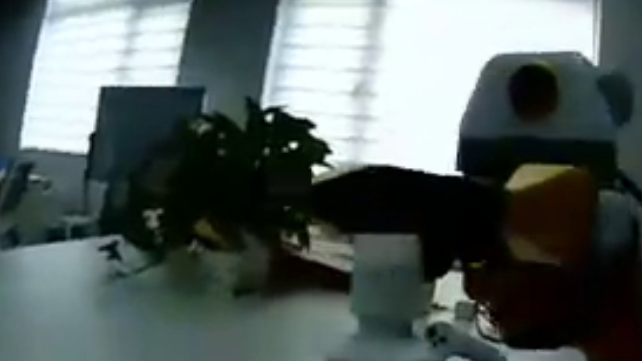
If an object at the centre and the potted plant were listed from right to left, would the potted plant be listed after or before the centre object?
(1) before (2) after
2
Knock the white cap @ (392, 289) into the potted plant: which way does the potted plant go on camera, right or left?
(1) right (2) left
2
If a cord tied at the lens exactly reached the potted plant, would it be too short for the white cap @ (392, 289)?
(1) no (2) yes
1
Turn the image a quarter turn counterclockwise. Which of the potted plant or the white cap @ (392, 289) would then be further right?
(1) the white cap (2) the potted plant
1
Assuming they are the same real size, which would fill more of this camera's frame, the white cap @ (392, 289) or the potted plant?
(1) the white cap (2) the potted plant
1
